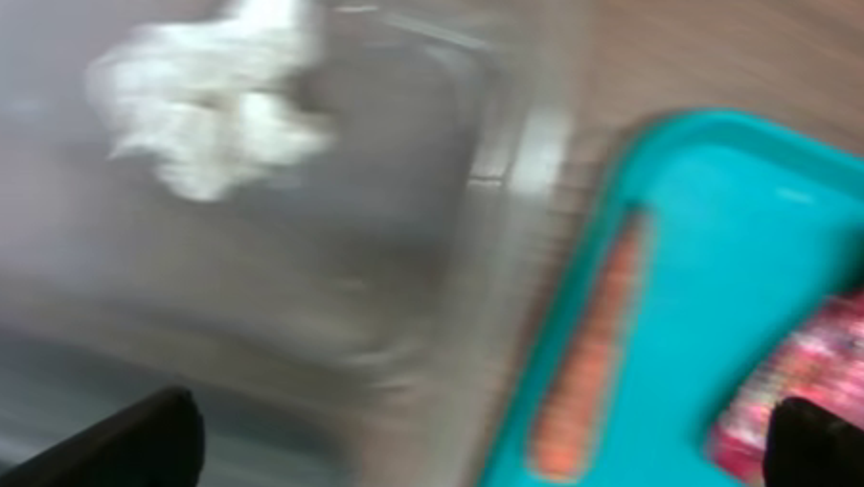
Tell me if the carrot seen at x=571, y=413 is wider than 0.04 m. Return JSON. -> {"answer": false}
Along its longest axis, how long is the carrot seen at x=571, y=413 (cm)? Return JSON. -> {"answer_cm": 12.3}
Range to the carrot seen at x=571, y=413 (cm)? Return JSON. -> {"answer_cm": 27.0}
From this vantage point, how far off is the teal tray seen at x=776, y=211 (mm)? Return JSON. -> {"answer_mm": 284}
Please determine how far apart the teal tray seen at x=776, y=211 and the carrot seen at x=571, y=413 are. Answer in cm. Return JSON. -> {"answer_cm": 13.0}
